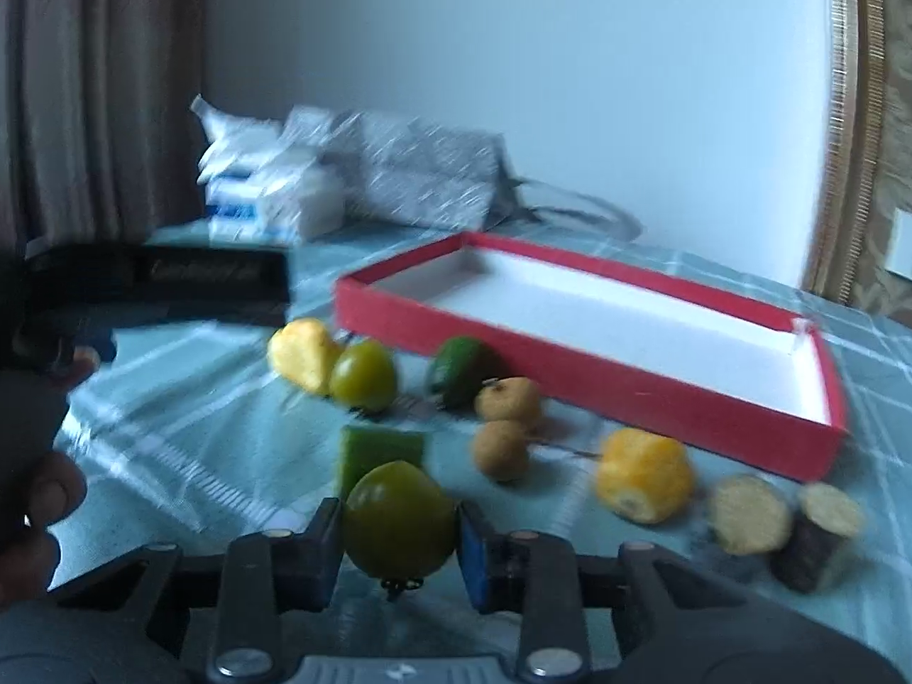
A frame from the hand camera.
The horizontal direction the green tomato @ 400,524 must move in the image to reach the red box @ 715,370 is right.
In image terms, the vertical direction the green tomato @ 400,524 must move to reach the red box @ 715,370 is up.
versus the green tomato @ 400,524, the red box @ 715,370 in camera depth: farther
